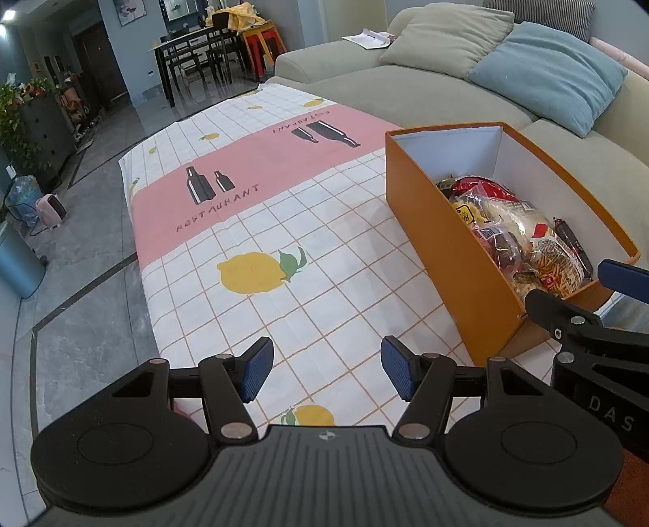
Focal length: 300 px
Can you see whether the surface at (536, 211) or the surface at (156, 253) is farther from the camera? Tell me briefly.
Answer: Looks like the surface at (156, 253).
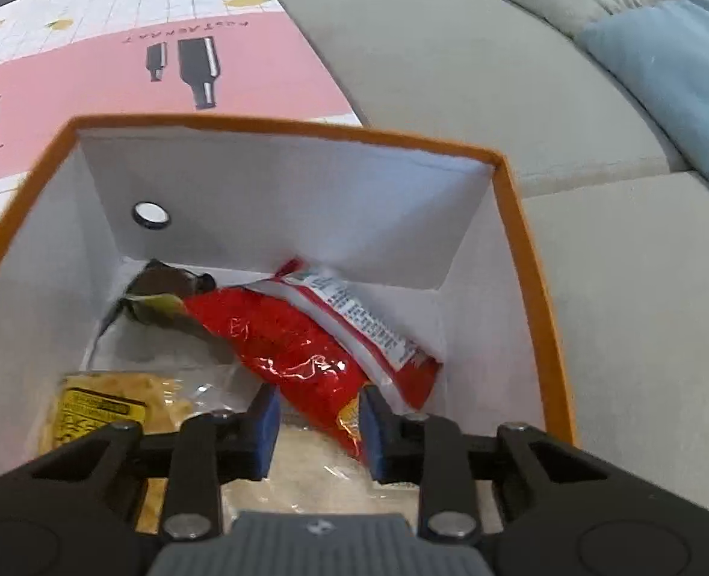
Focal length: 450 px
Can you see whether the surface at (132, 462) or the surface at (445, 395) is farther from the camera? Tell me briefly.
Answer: Looks like the surface at (445, 395).
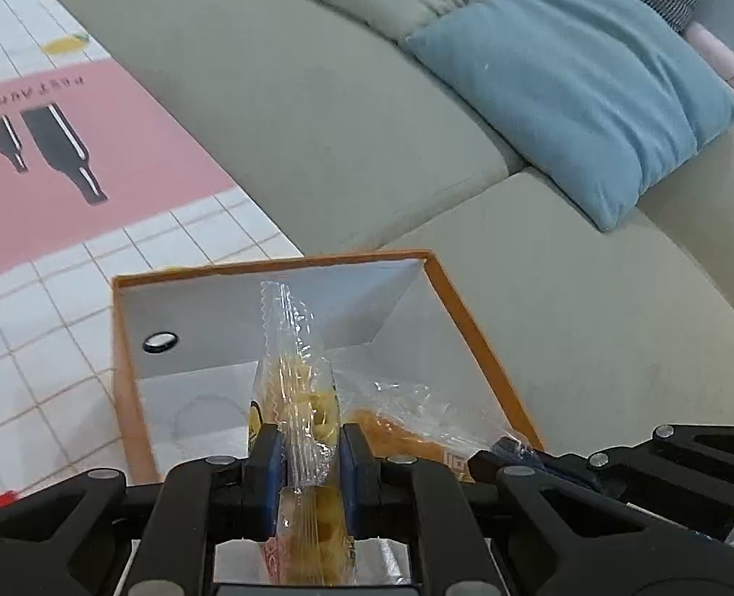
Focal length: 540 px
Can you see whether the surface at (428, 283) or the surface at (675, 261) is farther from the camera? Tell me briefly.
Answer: Looks like the surface at (675, 261).
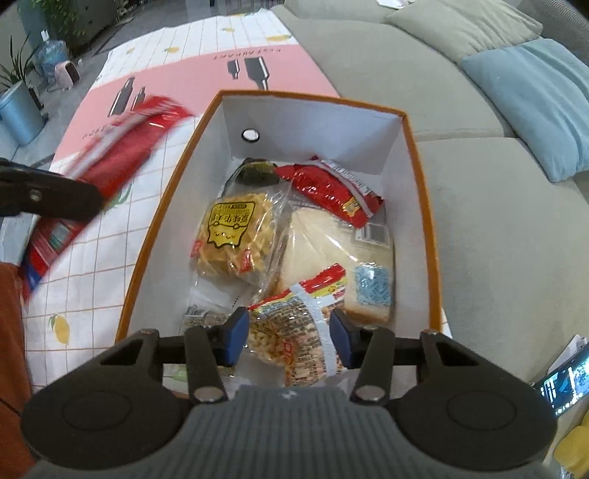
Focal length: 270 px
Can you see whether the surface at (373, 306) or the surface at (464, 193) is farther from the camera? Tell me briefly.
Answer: Looks like the surface at (464, 193).
